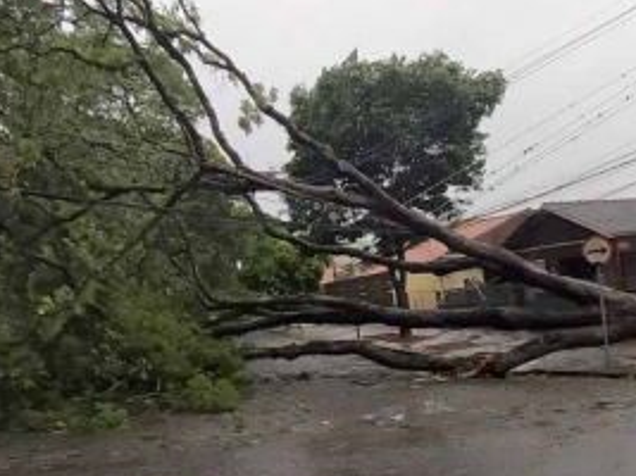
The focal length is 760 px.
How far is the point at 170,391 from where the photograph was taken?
38.4 feet

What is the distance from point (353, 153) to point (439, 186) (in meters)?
2.90

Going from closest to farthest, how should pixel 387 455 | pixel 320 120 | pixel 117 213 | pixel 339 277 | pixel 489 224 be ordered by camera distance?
pixel 387 455, pixel 117 213, pixel 320 120, pixel 489 224, pixel 339 277

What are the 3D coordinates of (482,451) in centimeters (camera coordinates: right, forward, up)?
(153, 691, -199)

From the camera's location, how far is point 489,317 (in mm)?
14170

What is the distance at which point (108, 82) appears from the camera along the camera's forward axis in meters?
13.3

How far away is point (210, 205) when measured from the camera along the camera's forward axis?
15150 mm

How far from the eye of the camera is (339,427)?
29.9ft

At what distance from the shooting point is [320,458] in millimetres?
7209

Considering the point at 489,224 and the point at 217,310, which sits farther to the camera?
the point at 489,224

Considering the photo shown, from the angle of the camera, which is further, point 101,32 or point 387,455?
point 101,32

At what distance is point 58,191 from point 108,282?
1.55 metres

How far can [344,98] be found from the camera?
23422 mm

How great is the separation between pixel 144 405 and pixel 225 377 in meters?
1.65

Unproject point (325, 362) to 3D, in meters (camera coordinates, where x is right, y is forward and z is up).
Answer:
(0.19, 18.03, -3.00)

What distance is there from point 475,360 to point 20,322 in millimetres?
7804

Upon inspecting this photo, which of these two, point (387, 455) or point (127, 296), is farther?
point (127, 296)

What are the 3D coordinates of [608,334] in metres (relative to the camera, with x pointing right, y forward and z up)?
(5.13, 13.01, -1.71)

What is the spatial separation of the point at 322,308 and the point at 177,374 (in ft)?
14.2

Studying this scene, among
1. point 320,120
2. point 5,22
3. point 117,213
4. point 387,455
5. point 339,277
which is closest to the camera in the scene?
point 387,455

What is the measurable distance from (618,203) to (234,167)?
56.6ft

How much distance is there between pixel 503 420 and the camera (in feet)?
28.5

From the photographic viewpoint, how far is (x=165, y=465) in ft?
24.1
